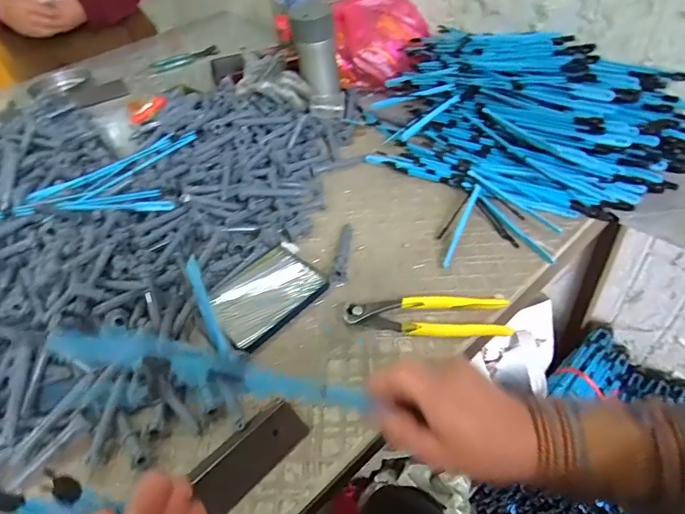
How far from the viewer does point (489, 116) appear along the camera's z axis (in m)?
0.629

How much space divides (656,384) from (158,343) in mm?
809

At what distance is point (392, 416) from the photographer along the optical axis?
28.9cm

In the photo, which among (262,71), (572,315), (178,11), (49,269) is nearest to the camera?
(49,269)

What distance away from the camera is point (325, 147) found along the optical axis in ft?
2.426

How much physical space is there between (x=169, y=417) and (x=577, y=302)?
0.794 metres

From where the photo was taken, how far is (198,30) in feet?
4.165

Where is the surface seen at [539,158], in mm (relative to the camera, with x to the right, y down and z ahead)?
(249, -125, 573)

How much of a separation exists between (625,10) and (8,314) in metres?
0.816

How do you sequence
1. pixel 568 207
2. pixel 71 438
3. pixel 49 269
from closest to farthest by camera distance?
pixel 71 438, pixel 49 269, pixel 568 207

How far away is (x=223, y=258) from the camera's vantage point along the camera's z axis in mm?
550

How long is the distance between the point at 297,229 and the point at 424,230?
0.161 m

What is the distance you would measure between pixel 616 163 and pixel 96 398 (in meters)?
0.614

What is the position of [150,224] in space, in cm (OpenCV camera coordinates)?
(-24.9, -4.3, 58.7)

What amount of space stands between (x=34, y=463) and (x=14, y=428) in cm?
3.9

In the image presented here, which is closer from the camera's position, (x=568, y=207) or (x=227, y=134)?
(x=568, y=207)

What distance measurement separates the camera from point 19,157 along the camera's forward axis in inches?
26.03

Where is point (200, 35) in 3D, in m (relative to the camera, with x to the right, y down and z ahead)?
(-0.382, -0.598, 1.220)

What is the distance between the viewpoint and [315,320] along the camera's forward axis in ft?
1.606

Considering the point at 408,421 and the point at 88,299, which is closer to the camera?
the point at 408,421

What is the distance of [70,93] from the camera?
1.017 meters

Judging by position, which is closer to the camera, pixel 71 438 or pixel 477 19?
pixel 71 438

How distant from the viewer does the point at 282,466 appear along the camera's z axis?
38.2cm
